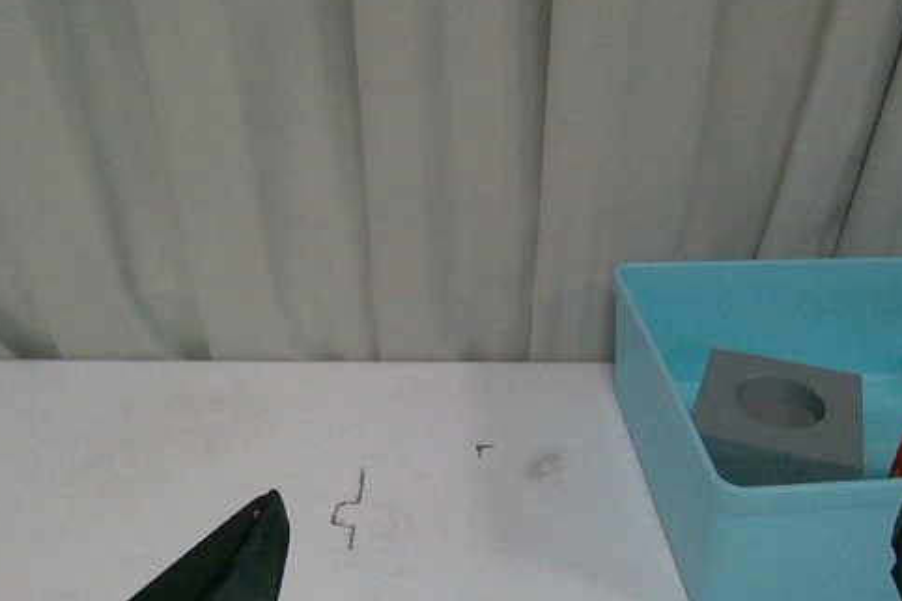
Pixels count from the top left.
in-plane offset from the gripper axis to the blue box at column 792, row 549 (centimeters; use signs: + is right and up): (12.8, -19.4)
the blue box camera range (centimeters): 35.6
